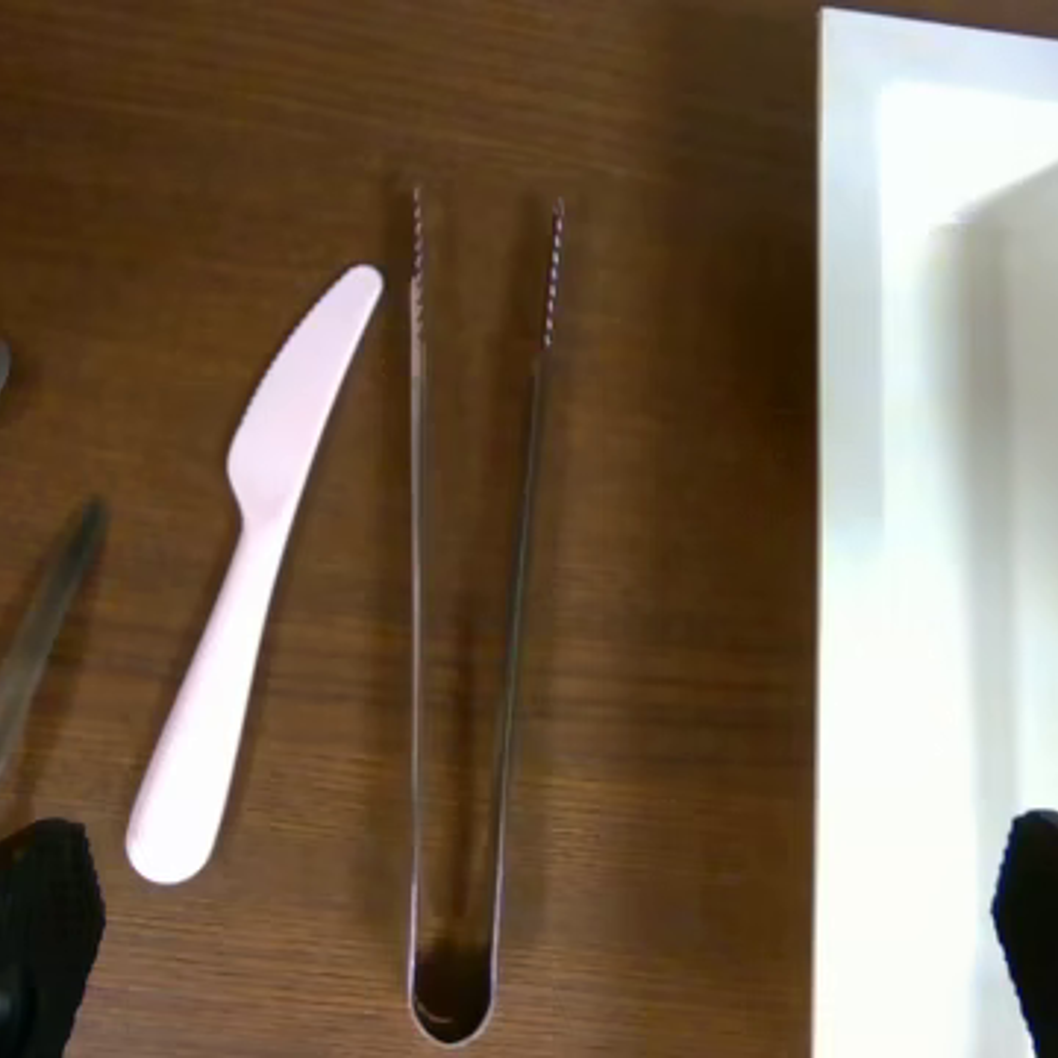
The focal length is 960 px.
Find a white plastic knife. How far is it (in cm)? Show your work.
Position in the image: (280, 427)
Endpoints: (151, 881), (329, 290)
Size in pixels = sqrt((329 - 151)**2 + (881 - 290)**2) = 617 px
Real size ~ 16.4 cm
Depth = focal length * real size / size in pixels = 960 * 16.4 / 617 = 25.5 cm
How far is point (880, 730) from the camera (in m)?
0.217
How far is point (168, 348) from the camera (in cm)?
26.6
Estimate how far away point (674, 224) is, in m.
0.290
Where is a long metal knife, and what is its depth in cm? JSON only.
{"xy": [19, 674], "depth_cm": 24.6}
